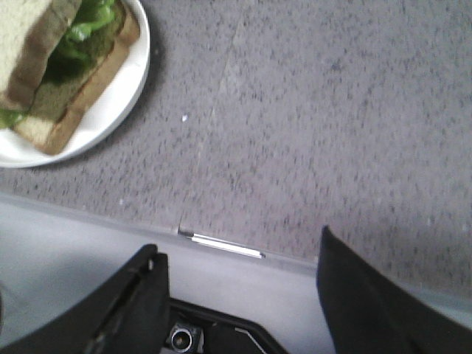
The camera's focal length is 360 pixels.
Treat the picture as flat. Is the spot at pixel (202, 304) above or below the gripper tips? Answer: below
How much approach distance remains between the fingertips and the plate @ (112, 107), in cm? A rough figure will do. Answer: 19
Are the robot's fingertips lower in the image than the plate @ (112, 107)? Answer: yes
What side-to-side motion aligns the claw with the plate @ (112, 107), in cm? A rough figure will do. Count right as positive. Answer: -10
